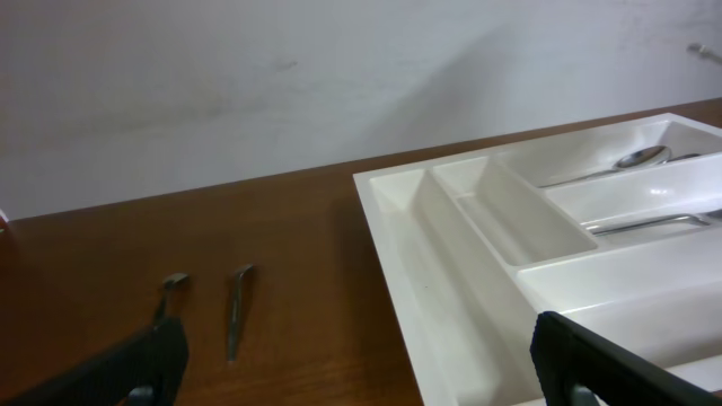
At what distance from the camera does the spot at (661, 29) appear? 58.1 centimeters
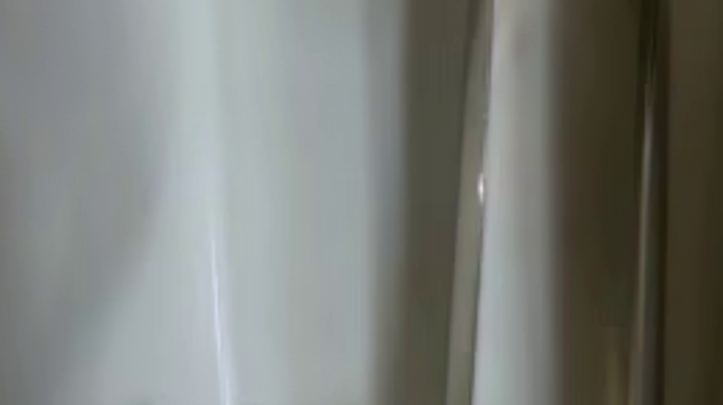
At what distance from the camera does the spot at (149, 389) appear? 14.6 centimeters
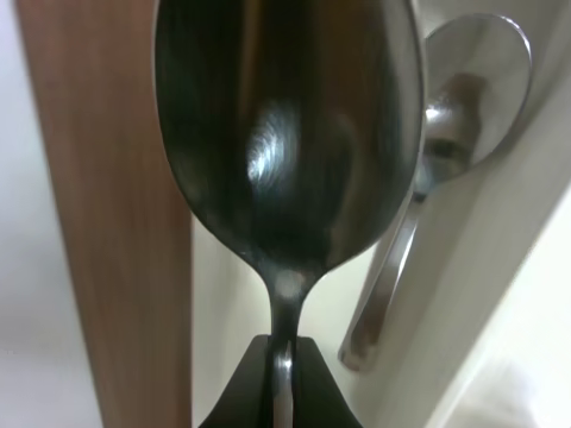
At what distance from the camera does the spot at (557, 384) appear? 18.6 centimeters
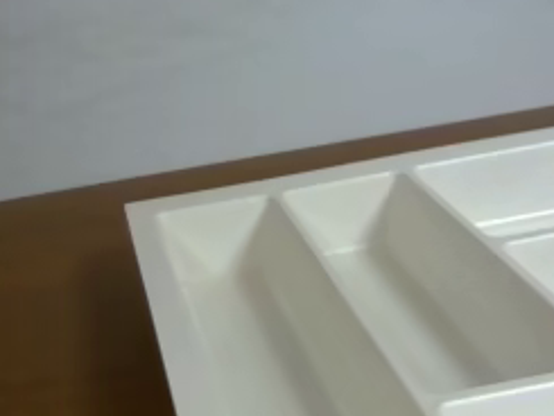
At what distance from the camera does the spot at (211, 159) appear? 62.1 centimeters
